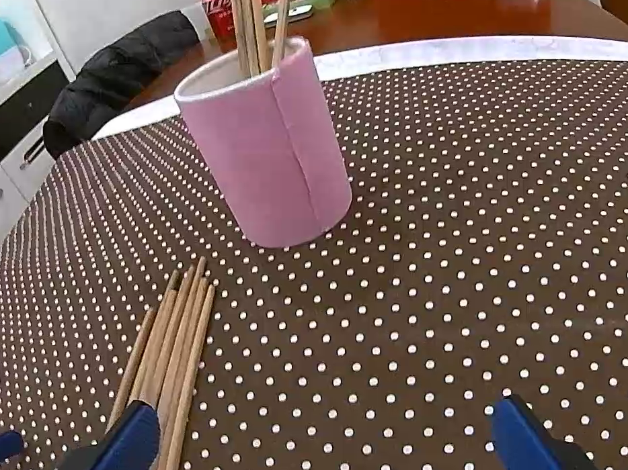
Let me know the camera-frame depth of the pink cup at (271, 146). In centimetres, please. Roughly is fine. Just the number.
20
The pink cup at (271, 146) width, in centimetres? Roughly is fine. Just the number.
7
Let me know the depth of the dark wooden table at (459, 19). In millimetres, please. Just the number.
486
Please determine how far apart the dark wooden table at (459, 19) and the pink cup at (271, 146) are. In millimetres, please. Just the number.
475
